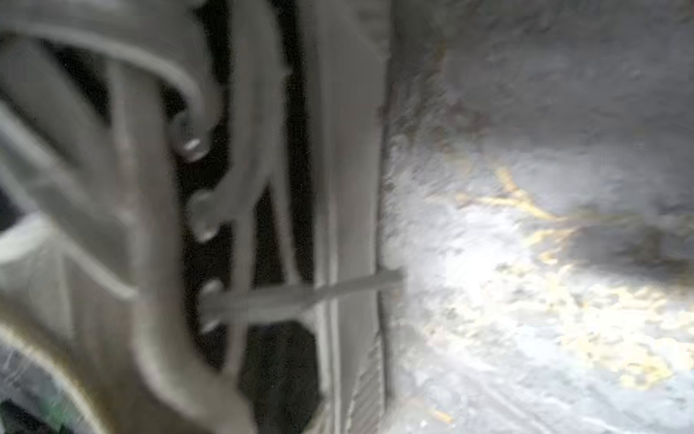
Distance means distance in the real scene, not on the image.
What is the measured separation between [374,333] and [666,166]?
9.3 centimetres

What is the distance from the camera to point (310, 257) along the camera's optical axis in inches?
5.12

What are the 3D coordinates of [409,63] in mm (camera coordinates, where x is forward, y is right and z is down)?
(134, 18, -41)

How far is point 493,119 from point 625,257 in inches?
1.87

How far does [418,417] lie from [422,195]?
0.081 m

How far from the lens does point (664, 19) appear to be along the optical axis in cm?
10.3

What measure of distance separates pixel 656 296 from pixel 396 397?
93mm

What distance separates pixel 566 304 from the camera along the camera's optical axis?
0.432 ft

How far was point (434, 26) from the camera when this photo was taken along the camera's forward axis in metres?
0.128

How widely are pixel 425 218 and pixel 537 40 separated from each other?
5.6 centimetres

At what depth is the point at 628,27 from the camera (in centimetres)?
10.6

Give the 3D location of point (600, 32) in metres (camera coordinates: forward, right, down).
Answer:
(0.109, 0.059, -0.040)

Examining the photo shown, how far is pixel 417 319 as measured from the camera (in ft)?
0.521

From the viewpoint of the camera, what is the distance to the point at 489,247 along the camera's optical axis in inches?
5.46

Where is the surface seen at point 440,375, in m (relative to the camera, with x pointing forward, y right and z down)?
(0.161, 0.032, 0.051)

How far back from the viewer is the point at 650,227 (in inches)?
4.56

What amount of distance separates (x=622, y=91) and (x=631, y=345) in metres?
0.063

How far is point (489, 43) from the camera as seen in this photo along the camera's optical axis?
12.2cm
